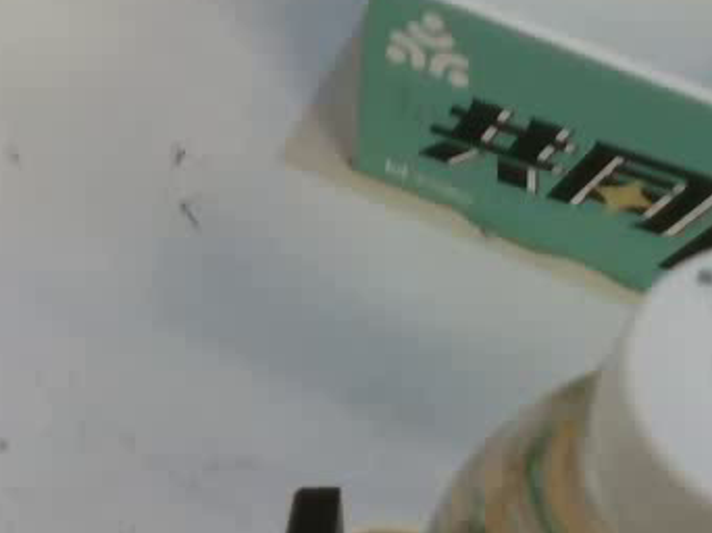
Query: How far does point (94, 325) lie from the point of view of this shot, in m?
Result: Looks like 0.339 m.
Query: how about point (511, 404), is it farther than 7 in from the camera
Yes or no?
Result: Yes
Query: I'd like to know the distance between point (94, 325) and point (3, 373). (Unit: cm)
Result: They're about 2.6 cm apart.
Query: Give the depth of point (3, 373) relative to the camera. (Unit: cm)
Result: It's roughly 33.1 cm from the lens.
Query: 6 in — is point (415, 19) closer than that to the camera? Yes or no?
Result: No
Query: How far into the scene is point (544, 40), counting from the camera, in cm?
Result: 28.9 cm, roughly.
